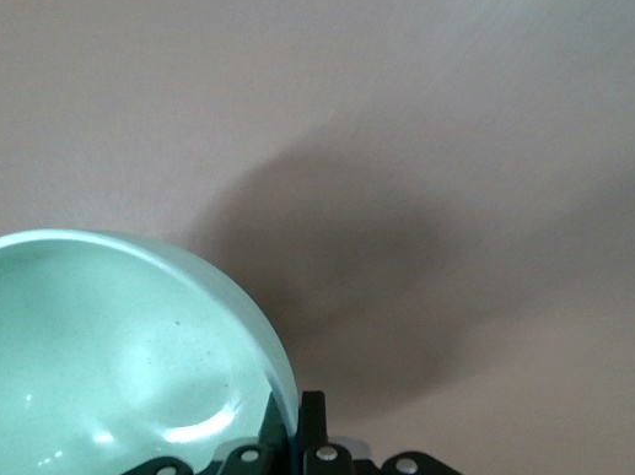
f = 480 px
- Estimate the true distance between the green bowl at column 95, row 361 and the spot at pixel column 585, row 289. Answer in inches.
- About 8.0 inches.
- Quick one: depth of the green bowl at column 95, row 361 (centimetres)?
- About 17.8 centimetres.
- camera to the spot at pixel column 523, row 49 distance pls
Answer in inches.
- About 7.5 inches.
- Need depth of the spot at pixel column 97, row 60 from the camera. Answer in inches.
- About 8.8 inches.
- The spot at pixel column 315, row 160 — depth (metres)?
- About 0.216 metres.
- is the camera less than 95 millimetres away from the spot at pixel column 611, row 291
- No.
